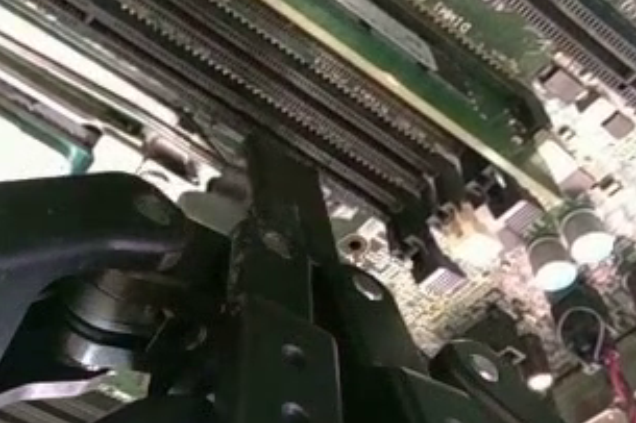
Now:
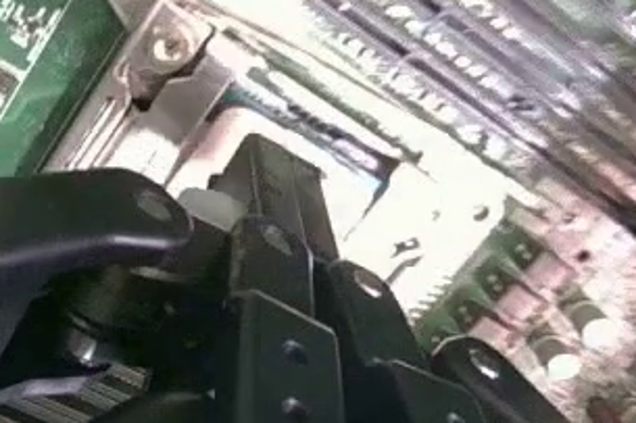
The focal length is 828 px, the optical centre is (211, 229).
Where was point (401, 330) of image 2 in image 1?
on the gripper
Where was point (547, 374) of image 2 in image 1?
hidden
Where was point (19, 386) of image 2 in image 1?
on the gripper
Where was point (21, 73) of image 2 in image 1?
out of view
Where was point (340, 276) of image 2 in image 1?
on the gripper
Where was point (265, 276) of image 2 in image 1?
on the gripper
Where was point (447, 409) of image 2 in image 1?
on the gripper
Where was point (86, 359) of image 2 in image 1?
on the gripper
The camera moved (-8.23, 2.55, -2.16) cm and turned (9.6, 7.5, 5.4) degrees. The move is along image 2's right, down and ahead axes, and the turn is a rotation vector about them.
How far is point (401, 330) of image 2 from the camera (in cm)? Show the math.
Same point in image 1: it moves with the camera, so can't triangulate
Depth: about 11.8 cm
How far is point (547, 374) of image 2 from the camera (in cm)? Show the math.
Same point in image 1: hidden, so can't triangulate
Depth: about 21.0 cm
